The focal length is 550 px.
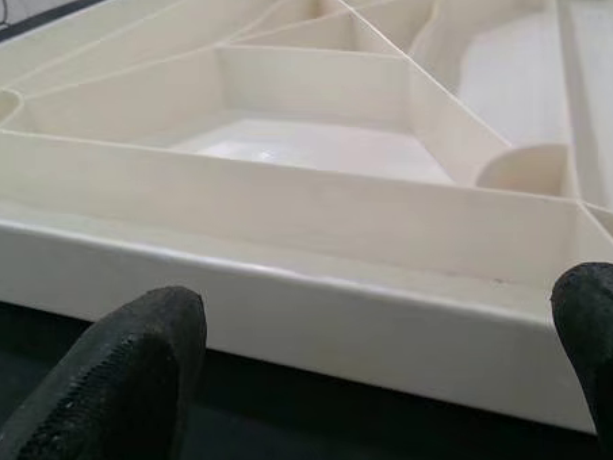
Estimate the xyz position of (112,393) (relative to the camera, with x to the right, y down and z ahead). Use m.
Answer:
(-0.024, 0.020, 0.068)

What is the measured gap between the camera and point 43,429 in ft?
0.20

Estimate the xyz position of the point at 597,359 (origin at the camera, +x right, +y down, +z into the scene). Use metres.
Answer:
(0.044, 0.020, 0.080)

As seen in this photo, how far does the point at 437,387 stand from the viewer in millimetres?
119

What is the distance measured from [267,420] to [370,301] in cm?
4.8

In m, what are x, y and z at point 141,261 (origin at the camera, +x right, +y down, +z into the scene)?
(-0.038, 0.007, 0.128)

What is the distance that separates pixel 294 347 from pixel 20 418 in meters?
0.07

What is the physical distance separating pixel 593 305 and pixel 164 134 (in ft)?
0.68

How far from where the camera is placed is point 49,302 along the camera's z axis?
0.510 feet

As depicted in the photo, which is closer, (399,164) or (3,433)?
(3,433)

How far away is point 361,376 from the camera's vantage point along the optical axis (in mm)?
129

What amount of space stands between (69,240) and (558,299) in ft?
0.36

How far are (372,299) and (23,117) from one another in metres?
0.18

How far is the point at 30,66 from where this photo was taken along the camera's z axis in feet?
0.80

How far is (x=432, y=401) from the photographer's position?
0.436 ft

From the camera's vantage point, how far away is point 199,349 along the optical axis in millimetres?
97

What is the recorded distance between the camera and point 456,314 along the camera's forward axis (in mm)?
105

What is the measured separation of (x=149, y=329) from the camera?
3.12 inches
